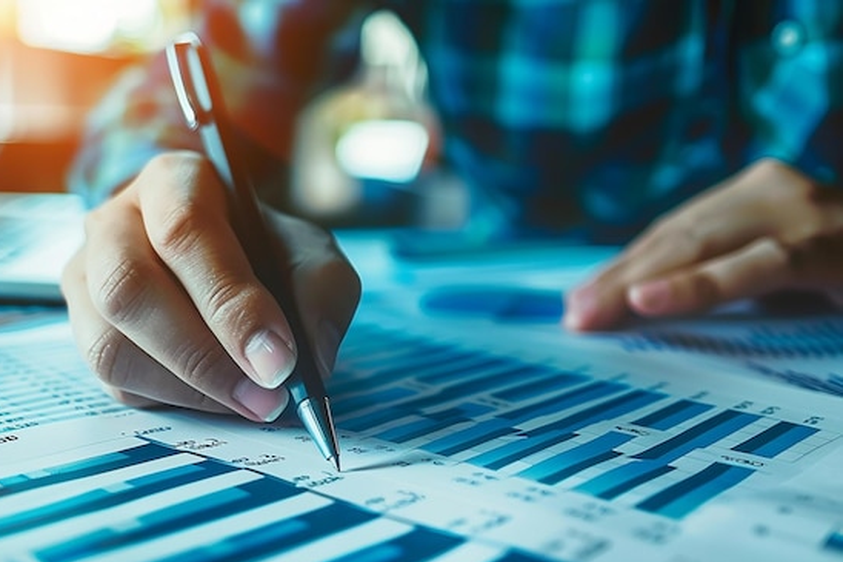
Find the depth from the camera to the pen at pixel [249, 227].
37.7 cm
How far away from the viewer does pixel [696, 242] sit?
49.6 cm
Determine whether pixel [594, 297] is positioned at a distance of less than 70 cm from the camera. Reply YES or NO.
YES
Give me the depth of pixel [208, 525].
28.7 cm
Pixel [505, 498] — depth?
30.3 cm
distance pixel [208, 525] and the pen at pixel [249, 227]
11.4 cm
